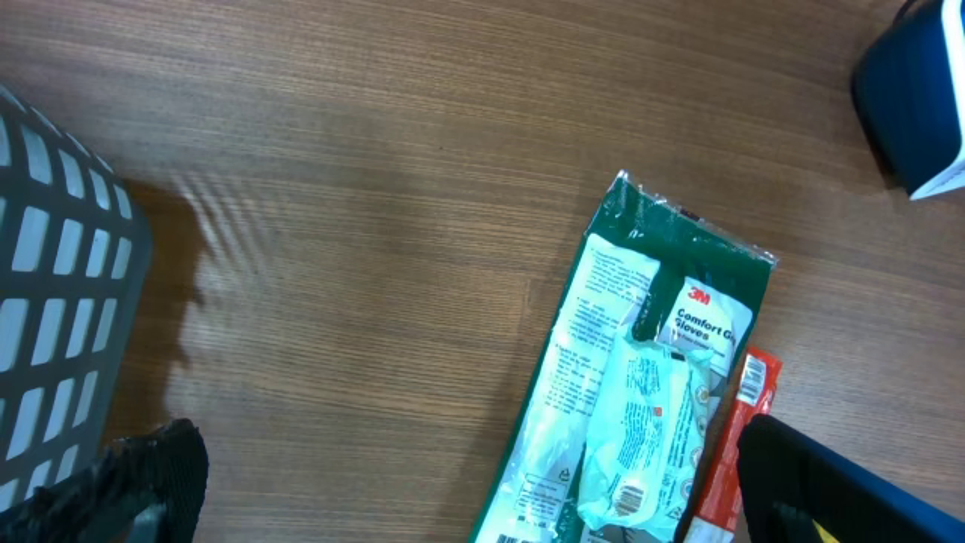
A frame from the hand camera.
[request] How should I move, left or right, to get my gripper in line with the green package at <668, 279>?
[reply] Right.
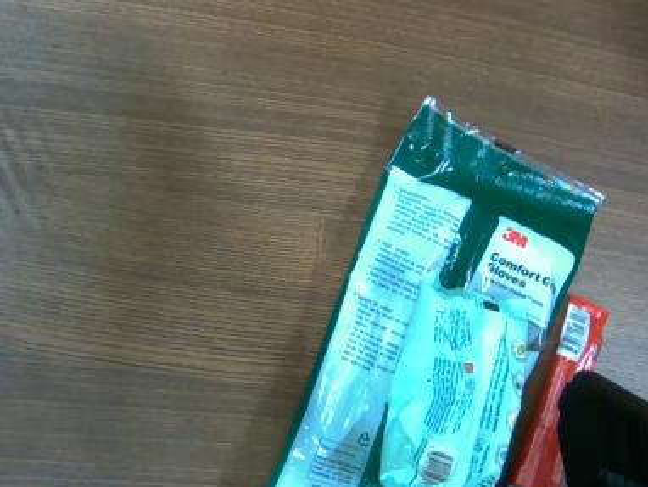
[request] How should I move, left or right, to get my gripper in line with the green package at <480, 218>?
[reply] Right.
